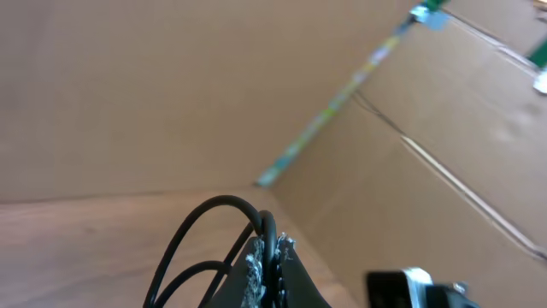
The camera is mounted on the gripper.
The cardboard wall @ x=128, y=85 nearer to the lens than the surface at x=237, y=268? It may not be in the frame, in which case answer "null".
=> No
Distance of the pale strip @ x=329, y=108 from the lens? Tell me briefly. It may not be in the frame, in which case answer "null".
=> Around 89.0 cm.
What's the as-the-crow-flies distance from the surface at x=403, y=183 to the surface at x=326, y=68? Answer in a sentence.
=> My estimate is 38.5 cm.
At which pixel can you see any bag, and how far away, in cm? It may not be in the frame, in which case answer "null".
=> null
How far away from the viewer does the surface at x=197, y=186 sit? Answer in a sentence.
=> The camera is 72.9 cm from the surface at x=197, y=186.
